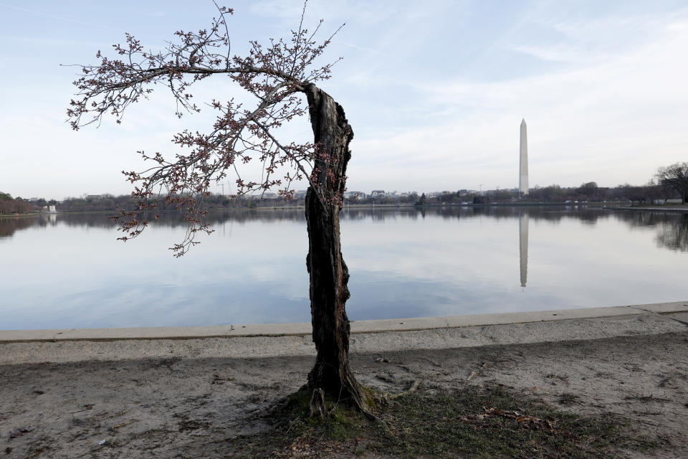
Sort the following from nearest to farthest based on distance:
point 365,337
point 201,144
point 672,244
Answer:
point 201,144 → point 365,337 → point 672,244

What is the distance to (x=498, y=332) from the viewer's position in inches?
281

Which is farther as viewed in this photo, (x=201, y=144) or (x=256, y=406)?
(x=256, y=406)

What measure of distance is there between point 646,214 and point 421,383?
73.8m

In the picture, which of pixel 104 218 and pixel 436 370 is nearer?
pixel 436 370

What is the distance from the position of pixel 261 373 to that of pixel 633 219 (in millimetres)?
56589

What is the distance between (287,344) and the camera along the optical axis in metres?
6.76

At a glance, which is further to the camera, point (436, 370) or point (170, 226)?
point (170, 226)

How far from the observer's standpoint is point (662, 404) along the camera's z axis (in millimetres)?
4586

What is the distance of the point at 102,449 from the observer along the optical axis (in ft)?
12.9

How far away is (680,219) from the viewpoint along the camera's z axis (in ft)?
159

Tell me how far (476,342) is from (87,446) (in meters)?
5.01

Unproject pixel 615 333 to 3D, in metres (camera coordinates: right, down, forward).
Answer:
(4.17, 1.59, 7.03)

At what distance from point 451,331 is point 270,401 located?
339cm

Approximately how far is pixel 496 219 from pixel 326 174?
54.5 m

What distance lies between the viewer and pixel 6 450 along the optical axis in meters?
3.93

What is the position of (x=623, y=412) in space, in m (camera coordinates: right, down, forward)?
(2.73, 1.78, 4.47)

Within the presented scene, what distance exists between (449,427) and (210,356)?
356 centimetres

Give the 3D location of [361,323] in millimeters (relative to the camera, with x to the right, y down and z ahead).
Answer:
(292, 1567, 7629)

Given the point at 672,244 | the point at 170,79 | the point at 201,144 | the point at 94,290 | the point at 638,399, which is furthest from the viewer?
the point at 672,244

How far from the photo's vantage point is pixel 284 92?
402 centimetres

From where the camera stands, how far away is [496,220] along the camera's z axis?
176ft

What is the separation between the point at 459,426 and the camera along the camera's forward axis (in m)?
4.16
